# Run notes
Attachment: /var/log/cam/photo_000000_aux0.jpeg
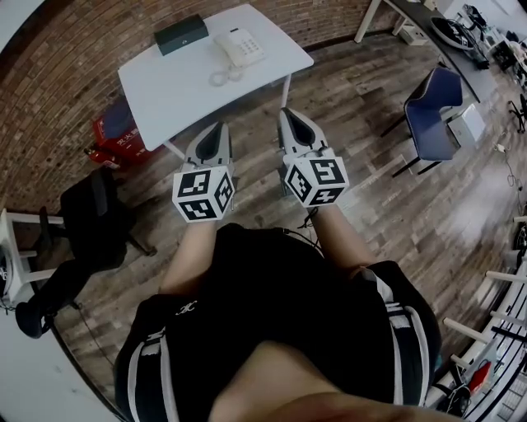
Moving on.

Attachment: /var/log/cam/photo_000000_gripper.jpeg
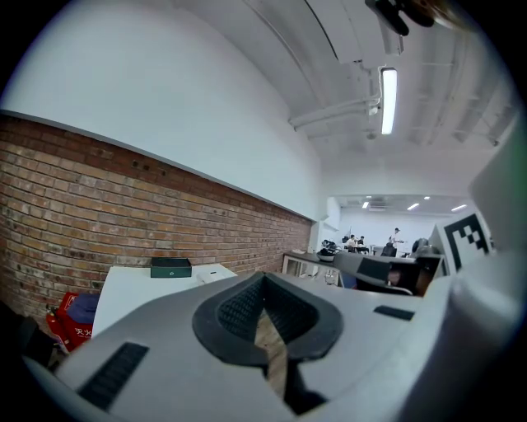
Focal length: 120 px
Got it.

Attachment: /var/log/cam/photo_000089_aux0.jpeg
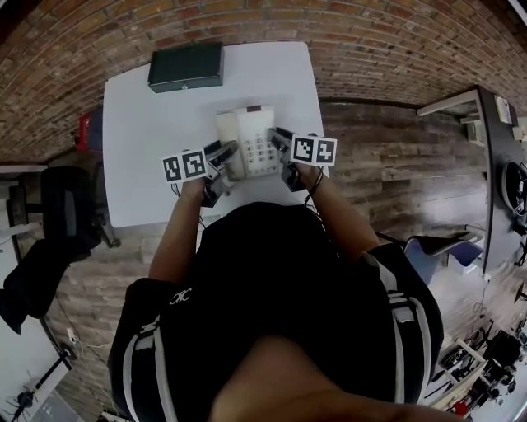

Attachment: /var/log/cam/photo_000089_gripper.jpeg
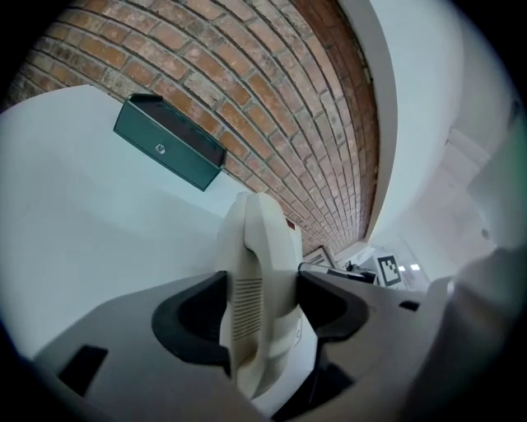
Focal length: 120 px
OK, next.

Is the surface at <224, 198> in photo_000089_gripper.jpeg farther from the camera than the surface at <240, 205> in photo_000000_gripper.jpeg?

no

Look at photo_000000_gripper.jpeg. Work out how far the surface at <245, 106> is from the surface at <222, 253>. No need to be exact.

147 centimeters

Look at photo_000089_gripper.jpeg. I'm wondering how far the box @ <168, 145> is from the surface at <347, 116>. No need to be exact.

62 centimeters

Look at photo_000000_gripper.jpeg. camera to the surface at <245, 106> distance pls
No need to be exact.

104 centimeters

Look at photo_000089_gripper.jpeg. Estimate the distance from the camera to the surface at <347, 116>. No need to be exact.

39 centimeters

